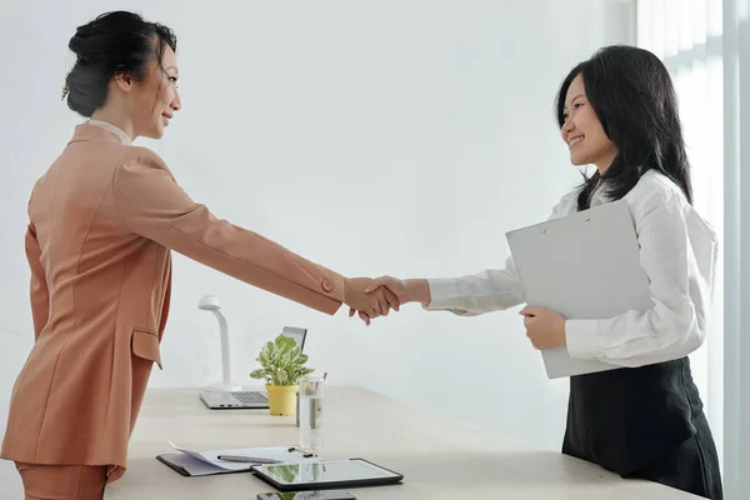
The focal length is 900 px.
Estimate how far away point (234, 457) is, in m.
1.798
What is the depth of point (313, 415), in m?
2.029
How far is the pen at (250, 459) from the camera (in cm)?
176.5
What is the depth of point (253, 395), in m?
2.863
